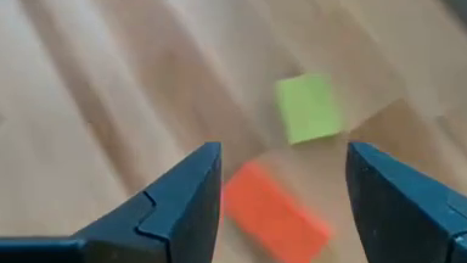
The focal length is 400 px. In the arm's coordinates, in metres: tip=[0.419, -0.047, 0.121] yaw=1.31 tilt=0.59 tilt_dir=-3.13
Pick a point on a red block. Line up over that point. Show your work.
Red block: pixel (273, 217)
Spot straight below the gripper: (307, 166)
Offset right in the picture ≈ -0.018 m
Offset up in the picture ≈ -0.028 m
Picture right, in the arm's axes = (cos(yaw), sin(yaw)) = (cos(1.31), sin(1.31)) = (0.258, 0.966)
Picture up, in the arm's axes = (-sin(yaw), cos(yaw)) = (-0.966, 0.258)
Move = offset right · picture right + offset up · picture up = -0.018 · (0.258, 0.966) + (-0.028) · (-0.966, 0.258) = (0.022, -0.025) m
New position = tip + move = (0.419, -0.047) + (0.022, -0.025) = (0.441, -0.072) m
Distance to move = √(0.022² + (-0.025)²) = 0.033 m
Lined up to begin with (within 0.02 m)? 0.033 ≥ 0.02, so no
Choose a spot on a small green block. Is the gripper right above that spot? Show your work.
Small green block: pixel (308, 106)
Spot straight below the gripper: (307, 166)
Offset right in the picture ≈ 0.002 m
Offset up in the picture ≈ 0.032 m
Picture right, in the arm's axes = (cos(yaw), sin(yaw)) = (cos(1.31), sin(1.31)) = (0.258, 0.966)
Picture up, in the arm's axes = (-sin(yaw), cos(yaw)) = (-0.966, 0.258)
Move = offset right · picture right + offset up · picture up = 0.002 · (0.258, 0.966) + 0.032 · (-0.966, 0.258) = (-0.030, 0.010) m
New position = tip + move = (0.419, -0.047) + (-0.030, 0.010) = (0.389, -0.037) m
Distance to move = √((-0.030)² + 0.010²) = 0.032 m
Lined up (within 0.02 m)? 0.032 ≥ 0.02, so no
